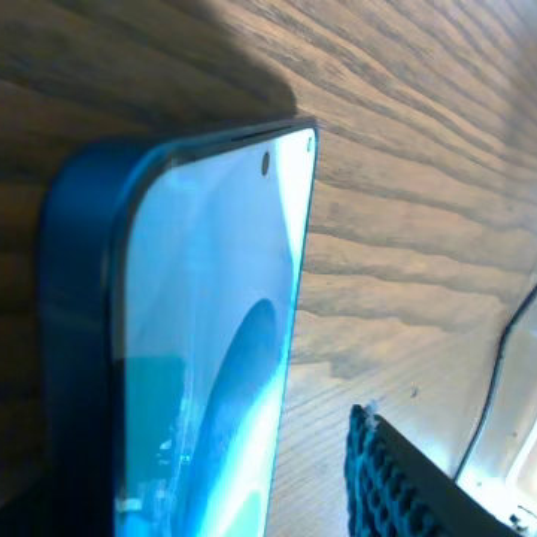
Distance from the fingertips to the phone: five centimetres.
